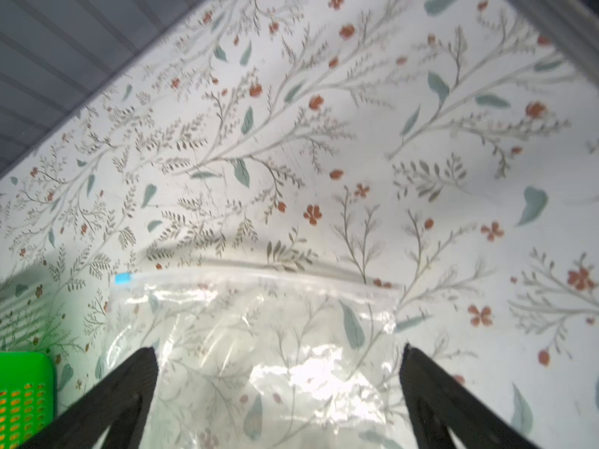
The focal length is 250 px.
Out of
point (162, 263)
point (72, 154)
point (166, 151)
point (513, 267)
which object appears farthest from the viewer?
point (72, 154)

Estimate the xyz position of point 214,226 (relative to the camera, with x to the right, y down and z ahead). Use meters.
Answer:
(-0.090, 0.001, 0.258)

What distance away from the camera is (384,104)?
0.745 feet

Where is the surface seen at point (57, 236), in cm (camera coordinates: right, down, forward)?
(-34.7, 1.6, 33.4)

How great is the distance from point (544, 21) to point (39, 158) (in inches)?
25.40

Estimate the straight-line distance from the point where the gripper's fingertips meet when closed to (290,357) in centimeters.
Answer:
13.0

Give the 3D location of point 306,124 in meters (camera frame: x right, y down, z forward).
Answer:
(0.006, -0.092, 0.247)

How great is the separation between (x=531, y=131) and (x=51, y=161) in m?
0.593

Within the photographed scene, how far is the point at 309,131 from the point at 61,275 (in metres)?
0.369

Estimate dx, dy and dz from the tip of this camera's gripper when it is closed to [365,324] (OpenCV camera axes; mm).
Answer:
(59, 24, 105)

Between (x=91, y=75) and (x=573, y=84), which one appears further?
(x=91, y=75)

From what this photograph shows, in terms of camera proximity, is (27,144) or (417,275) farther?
(27,144)

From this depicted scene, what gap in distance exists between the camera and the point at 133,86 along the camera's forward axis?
34.2 centimetres

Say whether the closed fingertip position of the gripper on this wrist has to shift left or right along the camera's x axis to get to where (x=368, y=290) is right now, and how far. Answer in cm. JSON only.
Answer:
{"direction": "right", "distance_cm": 6.2}

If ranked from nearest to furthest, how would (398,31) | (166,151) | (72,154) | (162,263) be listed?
(398,31) → (162,263) → (166,151) → (72,154)

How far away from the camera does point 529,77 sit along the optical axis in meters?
0.198

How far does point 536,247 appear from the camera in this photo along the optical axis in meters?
0.179

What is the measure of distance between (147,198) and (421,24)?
33.1 cm

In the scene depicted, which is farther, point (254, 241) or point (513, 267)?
point (254, 241)

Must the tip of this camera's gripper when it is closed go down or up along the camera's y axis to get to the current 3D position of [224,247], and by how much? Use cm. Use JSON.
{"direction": "up", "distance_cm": 2.6}

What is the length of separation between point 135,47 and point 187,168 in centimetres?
25.4

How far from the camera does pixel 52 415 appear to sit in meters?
0.273

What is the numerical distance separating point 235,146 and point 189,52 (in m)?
0.161

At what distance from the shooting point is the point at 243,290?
0.773 ft

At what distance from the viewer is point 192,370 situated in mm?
236

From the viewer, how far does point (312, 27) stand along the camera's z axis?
0.870ft

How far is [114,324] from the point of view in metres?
0.275
